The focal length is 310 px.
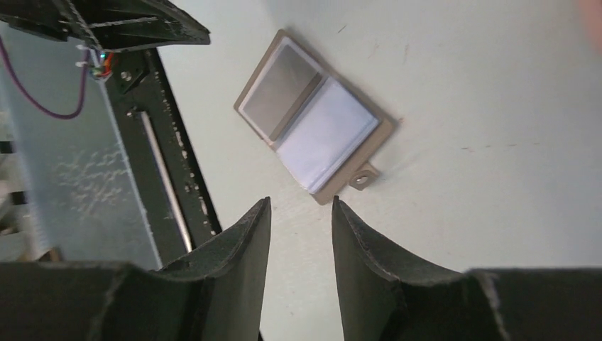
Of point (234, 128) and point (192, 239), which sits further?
point (192, 239)

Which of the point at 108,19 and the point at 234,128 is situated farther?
the point at 234,128

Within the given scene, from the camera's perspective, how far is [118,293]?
3.2 cm

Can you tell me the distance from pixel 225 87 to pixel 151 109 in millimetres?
141

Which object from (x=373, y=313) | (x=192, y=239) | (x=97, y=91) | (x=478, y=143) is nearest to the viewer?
(x=373, y=313)

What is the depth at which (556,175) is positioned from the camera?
0.218m

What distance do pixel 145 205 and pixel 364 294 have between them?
45.2 centimetres

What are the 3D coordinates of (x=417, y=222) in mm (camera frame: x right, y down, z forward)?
(100, 45, 267)

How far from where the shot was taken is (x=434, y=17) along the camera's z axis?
0.822 feet

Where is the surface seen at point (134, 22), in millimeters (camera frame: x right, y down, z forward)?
(-123, -108, 220)

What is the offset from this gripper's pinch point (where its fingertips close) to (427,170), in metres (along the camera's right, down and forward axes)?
(0.107, -0.017, 0.111)

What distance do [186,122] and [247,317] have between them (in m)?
0.363

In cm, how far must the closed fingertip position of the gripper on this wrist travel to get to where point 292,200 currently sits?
18.0

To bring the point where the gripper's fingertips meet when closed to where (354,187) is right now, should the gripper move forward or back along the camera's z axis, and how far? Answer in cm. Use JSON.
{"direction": "forward", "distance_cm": 13.1}

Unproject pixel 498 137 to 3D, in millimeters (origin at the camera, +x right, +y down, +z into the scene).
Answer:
(150, -26, 234)

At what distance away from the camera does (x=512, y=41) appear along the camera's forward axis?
0.741ft

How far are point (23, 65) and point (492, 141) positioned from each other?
853mm

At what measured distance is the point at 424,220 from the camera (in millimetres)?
264

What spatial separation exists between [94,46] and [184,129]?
192 mm

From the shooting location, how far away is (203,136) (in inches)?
15.32

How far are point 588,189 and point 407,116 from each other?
0.135 metres

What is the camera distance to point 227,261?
0.077 meters

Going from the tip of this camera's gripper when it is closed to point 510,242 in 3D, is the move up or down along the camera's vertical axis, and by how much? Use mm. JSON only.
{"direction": "down", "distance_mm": 39}

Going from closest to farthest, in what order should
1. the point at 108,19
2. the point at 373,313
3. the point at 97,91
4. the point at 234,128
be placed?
the point at 373,313
the point at 108,19
the point at 234,128
the point at 97,91

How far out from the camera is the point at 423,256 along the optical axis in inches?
10.47

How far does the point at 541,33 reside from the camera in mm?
217
